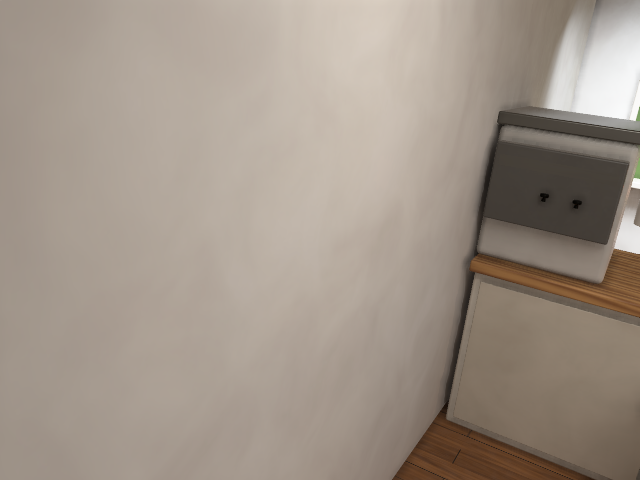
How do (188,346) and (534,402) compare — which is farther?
(534,402)

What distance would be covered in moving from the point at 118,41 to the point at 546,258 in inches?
95.98

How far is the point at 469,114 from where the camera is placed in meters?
2.346

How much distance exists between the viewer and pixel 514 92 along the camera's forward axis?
2.937m

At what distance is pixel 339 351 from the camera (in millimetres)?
1773

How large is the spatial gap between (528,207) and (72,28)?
2.347 metres

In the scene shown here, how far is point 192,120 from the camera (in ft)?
3.167

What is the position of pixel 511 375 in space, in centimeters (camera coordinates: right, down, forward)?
(97.0, 68.6, 294.6)

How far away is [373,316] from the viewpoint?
1.957m

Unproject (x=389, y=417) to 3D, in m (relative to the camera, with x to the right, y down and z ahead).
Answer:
(0.290, 0.741, 2.430)

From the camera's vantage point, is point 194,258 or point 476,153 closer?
point 194,258

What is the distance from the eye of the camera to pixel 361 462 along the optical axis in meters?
2.247

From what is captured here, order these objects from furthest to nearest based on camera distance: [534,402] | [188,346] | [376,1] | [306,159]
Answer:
[534,402] > [376,1] > [306,159] > [188,346]

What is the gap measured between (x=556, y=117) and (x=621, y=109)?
241.2cm

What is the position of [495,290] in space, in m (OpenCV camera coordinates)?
(0.871, 0.251, 2.888)

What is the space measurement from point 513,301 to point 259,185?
203.0cm

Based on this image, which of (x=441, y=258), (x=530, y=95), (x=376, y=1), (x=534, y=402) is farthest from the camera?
(x=530, y=95)

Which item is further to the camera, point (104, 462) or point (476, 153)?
point (476, 153)

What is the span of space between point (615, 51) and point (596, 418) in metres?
3.139

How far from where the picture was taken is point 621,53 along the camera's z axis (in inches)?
180.52

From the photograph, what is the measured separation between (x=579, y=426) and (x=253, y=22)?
260.6 centimetres

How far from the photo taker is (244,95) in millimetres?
1068

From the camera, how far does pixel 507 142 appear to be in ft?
8.822
